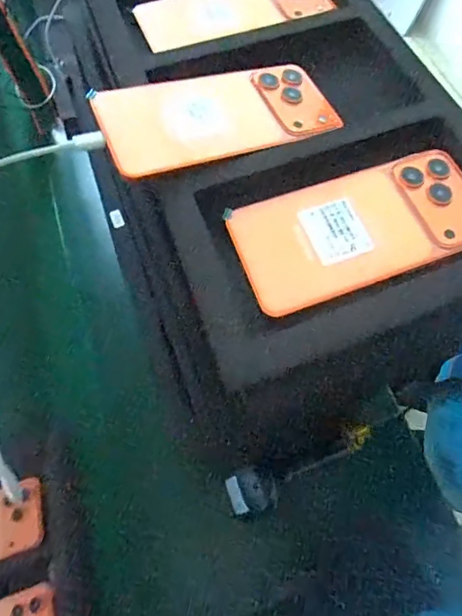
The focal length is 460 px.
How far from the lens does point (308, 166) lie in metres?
0.293

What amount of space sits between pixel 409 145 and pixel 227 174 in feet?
0.432

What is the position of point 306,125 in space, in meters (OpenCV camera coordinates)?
(0.054, -0.129, 0.307)

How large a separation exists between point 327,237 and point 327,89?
130 millimetres

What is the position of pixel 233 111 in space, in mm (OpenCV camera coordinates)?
(2, -136, 301)

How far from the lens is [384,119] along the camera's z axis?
1.019 feet

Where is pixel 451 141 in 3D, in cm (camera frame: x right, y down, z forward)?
(15.4, -11.7, 30.3)

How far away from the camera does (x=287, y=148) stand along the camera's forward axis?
296 millimetres

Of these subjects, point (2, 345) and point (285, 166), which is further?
point (2, 345)

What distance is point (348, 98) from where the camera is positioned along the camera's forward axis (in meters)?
0.323

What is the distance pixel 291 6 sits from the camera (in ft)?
1.192

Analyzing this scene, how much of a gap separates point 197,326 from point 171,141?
14.28 inches

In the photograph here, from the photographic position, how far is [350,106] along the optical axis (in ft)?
1.052

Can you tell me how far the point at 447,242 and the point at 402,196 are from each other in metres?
0.041

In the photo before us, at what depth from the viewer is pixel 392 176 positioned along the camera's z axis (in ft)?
0.977

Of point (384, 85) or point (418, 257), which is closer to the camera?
point (418, 257)

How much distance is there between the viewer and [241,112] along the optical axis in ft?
0.995

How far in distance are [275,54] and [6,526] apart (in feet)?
1.946

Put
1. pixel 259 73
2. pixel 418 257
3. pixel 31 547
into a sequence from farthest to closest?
pixel 31 547 → pixel 259 73 → pixel 418 257

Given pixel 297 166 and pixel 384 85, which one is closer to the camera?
pixel 297 166

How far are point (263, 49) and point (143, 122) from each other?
0.124 meters

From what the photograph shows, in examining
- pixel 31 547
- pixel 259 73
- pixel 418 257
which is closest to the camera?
pixel 418 257

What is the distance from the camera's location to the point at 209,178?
11.21 inches
